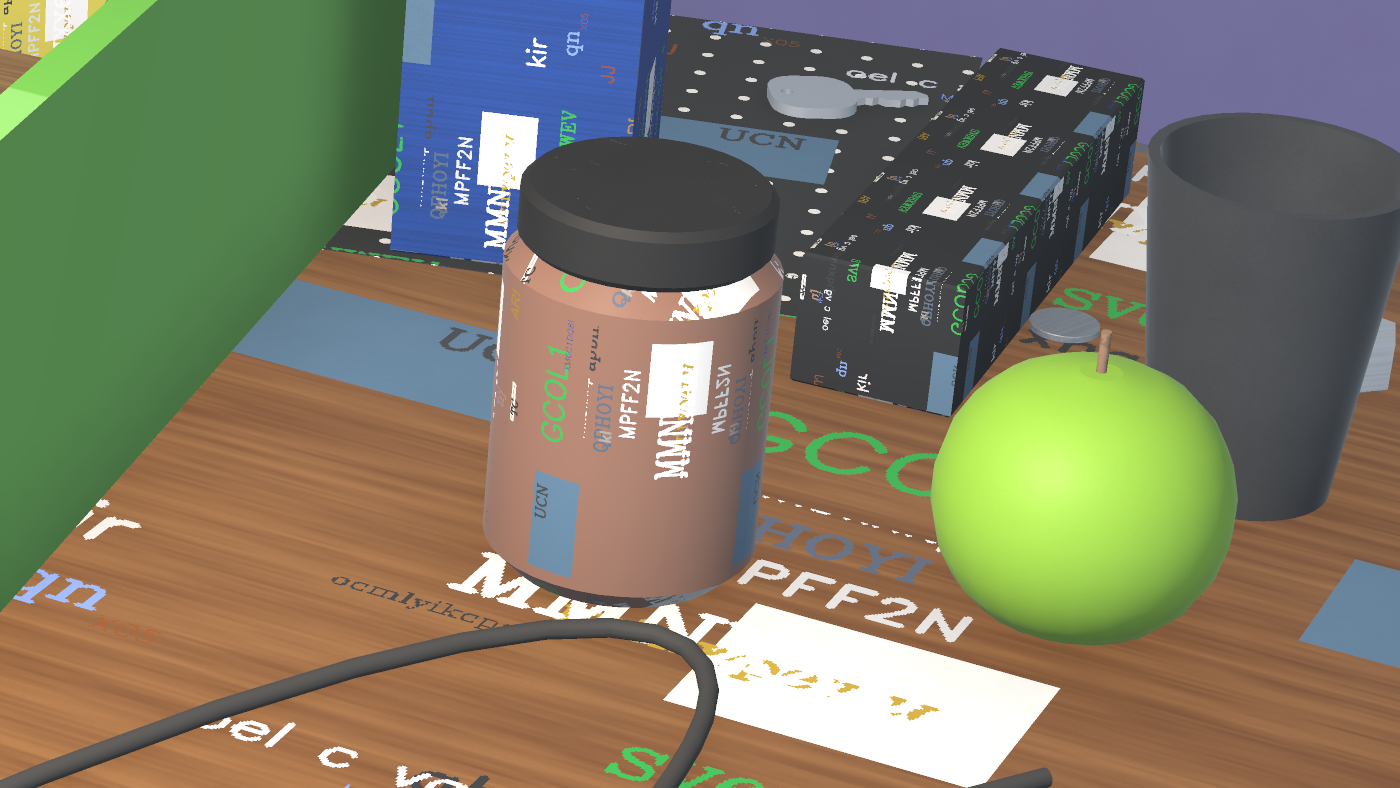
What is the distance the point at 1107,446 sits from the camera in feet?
3.45

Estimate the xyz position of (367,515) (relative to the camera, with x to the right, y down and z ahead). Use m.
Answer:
(-0.081, 0.030, 1.116)

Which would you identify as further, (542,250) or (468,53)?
(468,53)

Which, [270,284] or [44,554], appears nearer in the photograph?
[44,554]

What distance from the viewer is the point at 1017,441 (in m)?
1.06

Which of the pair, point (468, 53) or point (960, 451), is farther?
point (468, 53)

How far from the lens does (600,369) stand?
1.05m

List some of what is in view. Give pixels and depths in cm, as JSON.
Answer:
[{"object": "box", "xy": [966, 232], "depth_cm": 121.3}, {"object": "jar", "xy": [633, 371], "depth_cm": 105.1}]

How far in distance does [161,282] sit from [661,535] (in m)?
0.15

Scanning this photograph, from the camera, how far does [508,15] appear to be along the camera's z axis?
1.23 metres

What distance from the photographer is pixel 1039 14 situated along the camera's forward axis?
5.673 ft

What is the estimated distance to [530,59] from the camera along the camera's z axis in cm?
123.1

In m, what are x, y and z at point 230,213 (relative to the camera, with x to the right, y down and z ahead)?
(-0.120, -0.046, 1.169)

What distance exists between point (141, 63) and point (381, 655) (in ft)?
0.50

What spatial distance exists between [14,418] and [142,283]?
0.266ft

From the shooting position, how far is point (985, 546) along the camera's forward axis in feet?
3.48

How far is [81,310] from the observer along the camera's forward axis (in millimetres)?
1070

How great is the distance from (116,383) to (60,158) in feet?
0.28
